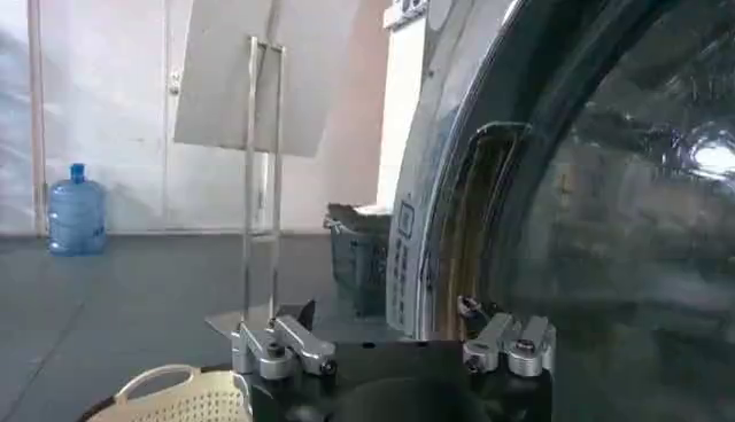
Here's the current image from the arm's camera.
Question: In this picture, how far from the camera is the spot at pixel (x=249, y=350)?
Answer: It's roughly 0.141 meters from the lens.

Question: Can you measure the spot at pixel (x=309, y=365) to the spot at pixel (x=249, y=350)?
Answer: About 0.025 meters, straight-line.

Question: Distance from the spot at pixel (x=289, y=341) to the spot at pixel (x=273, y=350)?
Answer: That's roughly 0.013 meters.

